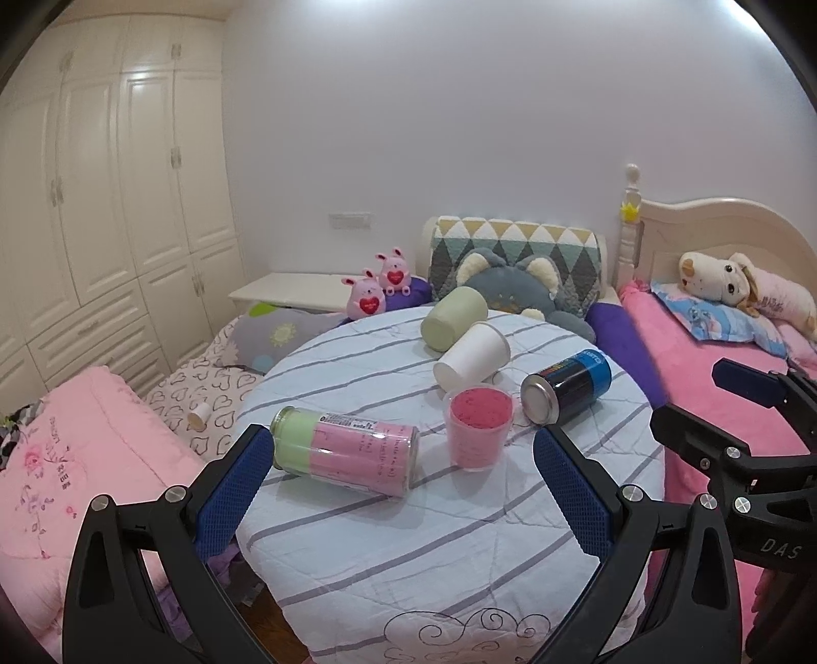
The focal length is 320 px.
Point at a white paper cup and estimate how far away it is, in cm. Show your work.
Location: (472, 355)
Edges: (441, 388), (501, 333)
Apparent size = sqrt((501 - 441)^2 + (388 - 333)^2) = 81 px
Actual size ≈ 10.5 cm
Distance from the camera = focal length * actual size / apparent size = 320 * 10.5 / 81 = 41.5 cm
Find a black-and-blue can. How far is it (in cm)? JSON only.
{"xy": [566, 385], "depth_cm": 30.4}
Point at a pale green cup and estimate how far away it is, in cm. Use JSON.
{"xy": [453, 317], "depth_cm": 46.8}
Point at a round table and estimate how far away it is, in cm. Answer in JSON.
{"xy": [459, 562], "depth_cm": 20.0}
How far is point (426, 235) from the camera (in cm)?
122.2
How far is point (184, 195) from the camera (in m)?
1.43
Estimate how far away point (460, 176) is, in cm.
120.3
